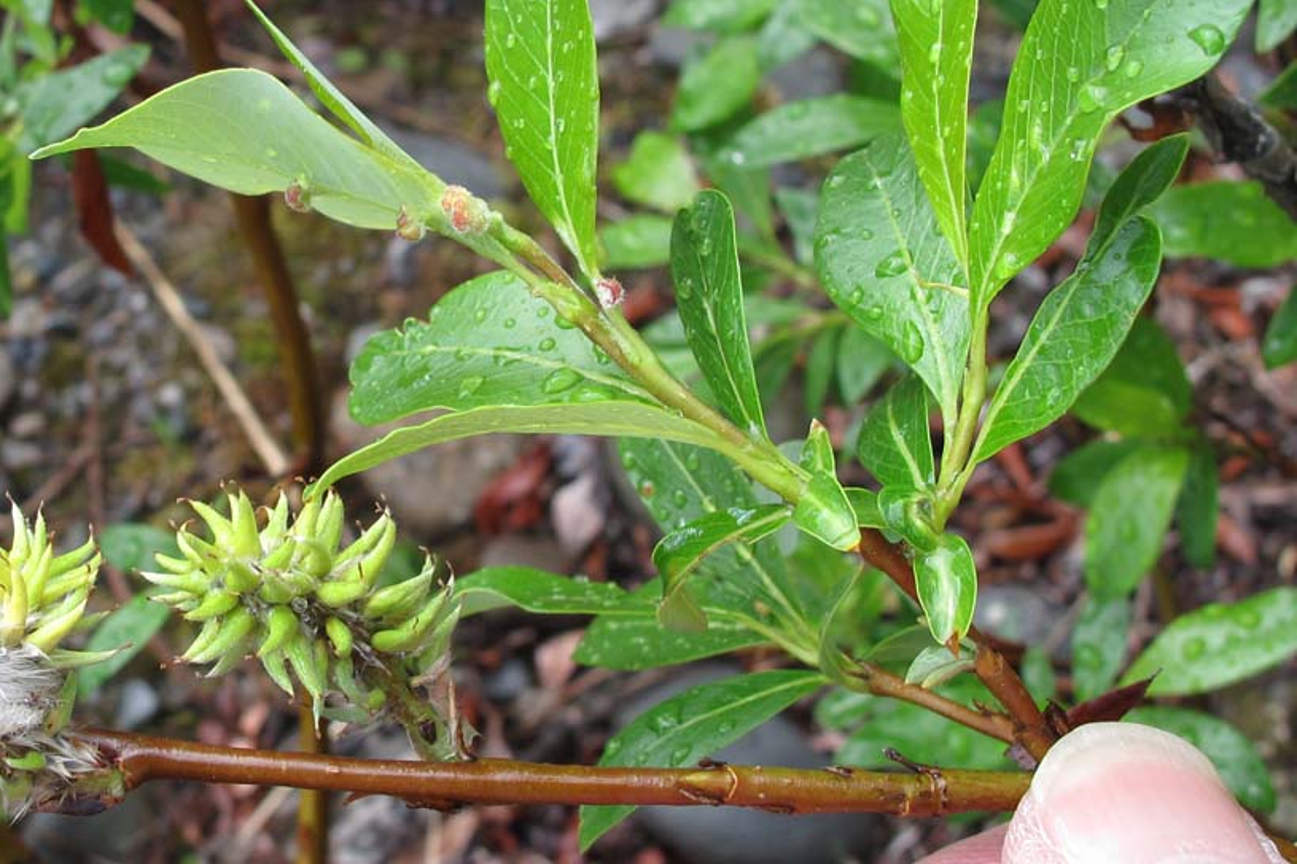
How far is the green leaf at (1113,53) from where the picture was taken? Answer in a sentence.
The green leaf at (1113,53) sits about 16.6 cm away.
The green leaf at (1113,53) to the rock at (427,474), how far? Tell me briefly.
About 24.0 cm apart.
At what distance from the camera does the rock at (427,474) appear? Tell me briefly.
About 39.2 cm.
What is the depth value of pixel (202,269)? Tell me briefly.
41.8 cm.
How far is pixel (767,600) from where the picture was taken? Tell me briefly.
Somewhere near 19.2 cm.
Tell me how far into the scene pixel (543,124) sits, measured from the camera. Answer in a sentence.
Its depth is about 17.1 cm.
